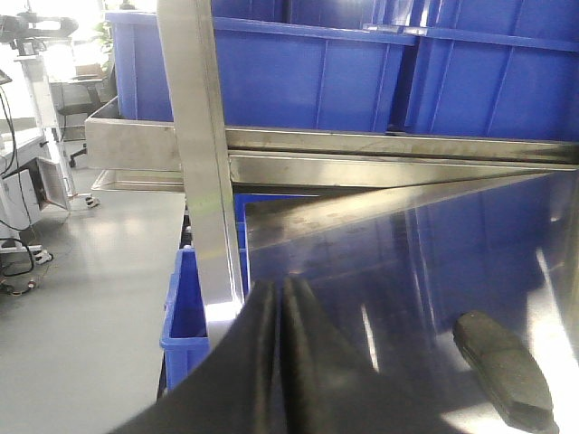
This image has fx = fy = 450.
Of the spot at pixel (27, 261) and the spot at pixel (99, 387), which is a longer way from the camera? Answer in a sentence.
That would be the spot at pixel (27, 261).
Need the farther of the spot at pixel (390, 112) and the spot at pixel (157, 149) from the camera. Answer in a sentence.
That would be the spot at pixel (390, 112).
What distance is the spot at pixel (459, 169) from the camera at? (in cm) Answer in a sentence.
I'd estimate 67.0 cm.
